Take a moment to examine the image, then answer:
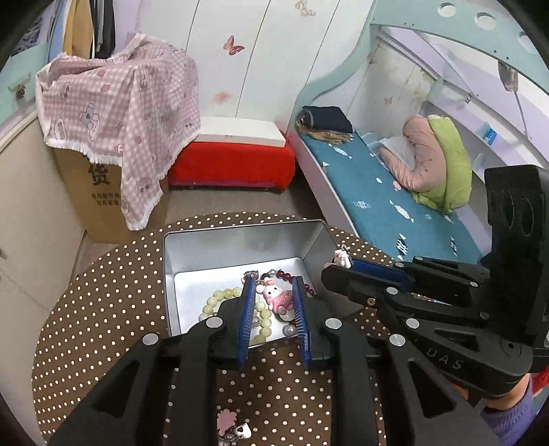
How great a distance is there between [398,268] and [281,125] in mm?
1477

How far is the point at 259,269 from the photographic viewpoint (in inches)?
8.73

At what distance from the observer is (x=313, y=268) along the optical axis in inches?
8.66

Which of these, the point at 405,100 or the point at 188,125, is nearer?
the point at 188,125

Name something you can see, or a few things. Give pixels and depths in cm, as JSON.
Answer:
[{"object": "open silver tin", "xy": [240, 236], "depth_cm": 17.7}, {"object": "checked cloth", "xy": [120, 113], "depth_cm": 42.6}, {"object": "red stool", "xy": [233, 161], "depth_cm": 114.7}, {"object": "round brown polka-dot table", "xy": [102, 308], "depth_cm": 14.5}, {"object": "pink bunny charm", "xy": [277, 295], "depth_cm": 19.5}, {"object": "bed", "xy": [394, 191], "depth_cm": 106.7}]

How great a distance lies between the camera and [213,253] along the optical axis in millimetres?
184

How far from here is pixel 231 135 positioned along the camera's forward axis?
1.072m

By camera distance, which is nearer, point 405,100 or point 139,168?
point 139,168

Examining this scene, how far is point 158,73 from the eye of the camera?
1.632 feet

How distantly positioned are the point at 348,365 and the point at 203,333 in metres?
0.054

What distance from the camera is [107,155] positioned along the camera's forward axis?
472mm

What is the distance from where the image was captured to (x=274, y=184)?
53.30 inches

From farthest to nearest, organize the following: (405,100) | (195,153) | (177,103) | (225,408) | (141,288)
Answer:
(405,100) > (195,153) > (177,103) > (141,288) > (225,408)

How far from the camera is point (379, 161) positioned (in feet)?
4.267

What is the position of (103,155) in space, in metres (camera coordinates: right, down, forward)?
(-0.531, -0.229, 0.465)

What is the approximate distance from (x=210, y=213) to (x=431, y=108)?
1990 millimetres

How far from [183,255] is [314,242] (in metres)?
0.126

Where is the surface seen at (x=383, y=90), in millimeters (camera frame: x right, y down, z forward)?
(830, -1077, 1215)
